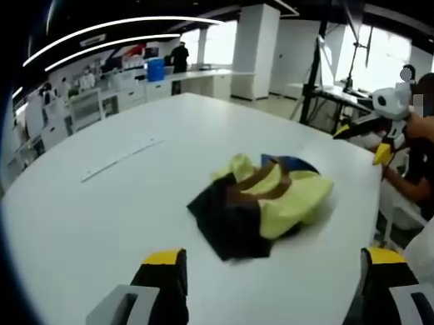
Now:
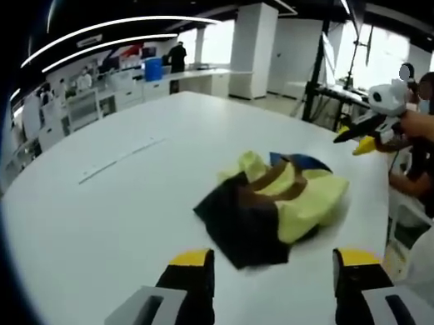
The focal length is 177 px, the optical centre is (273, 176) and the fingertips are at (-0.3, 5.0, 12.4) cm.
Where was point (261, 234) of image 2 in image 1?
[245, 231]
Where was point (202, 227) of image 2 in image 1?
[194, 224]
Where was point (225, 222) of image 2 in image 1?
[214, 219]
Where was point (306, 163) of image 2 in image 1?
[294, 165]
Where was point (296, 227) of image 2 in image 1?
[277, 225]
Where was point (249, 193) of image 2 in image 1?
[236, 192]
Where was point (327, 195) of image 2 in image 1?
[310, 195]
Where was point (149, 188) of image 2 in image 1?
[148, 187]
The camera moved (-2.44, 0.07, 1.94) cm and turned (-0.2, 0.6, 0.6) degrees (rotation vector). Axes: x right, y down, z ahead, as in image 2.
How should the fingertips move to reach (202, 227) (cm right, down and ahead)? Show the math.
Same point in image 1: (194, 224)
Lens distortion: too large to triangulate
Depth by eye: about 22.6 cm
Right of the camera: about -9.8 cm
Down from the camera: about 7.2 cm
Offset = (right, down, depth) - fingertips = (-9.8, 7.2, 22.6) - (-0.3, 5.0, 12.4) = (-9.5, 2.2, 10.2) cm
Between the fingers? no
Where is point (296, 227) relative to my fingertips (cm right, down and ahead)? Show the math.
Same point in image 1: (277, 225)
Lens distortion: small
Corrected for the turn = (277, 225) rotated by (0.2, -0.6, -0.6) degrees = (276, 224)
Disparity in x = 276 - 296 = -20 px
Pixels from centre = 276 - 273 = 3 px
Depth = (focal length * move right - pixels from centre * move ahead) / disparity = (177 * (-2.44) - 3 * 1.94) / (-20) = (-431.88 - 5.82) / (-20) = -437.7 / (-20) = 21.9 cm
Right of the camera: about 2.9 cm
Down from the camera: about 6.6 cm
Offset = (right, down, depth) - fingertips = (2.9, 6.6, 21.9) - (-0.3, 5.0, 12.4) = (3.2, 1.6, 9.5) cm
Between the fingers? no
